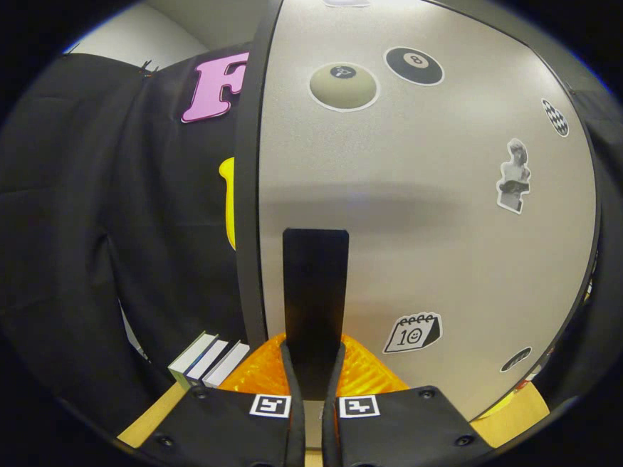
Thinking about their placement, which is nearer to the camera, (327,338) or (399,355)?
(327,338)

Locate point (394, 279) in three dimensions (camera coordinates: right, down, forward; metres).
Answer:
(0.053, 0.034, 0.140)

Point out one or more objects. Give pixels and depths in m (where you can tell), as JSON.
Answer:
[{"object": "shoe cabinet door", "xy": [426, 211], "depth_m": 0.131}, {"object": "wooden table", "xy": [146, 421]}]

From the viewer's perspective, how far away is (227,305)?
2.111 feet

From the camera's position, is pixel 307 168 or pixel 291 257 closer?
pixel 291 257

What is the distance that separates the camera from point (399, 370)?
154 mm

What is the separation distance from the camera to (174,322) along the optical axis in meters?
0.663

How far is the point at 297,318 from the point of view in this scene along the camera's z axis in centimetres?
10.7

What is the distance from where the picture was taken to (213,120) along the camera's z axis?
0.597 m

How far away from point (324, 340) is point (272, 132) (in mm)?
144

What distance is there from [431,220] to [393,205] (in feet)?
0.089

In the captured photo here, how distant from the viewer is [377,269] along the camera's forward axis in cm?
14.0

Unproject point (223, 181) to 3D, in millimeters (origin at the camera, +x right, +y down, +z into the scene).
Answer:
(-247, -167, 608)

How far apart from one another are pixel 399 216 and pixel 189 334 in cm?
82.8

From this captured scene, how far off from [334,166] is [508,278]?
163 millimetres

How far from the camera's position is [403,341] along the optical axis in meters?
0.148

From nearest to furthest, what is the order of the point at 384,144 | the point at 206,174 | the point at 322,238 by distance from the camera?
the point at 322,238, the point at 384,144, the point at 206,174

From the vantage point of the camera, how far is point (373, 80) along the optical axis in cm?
12.1
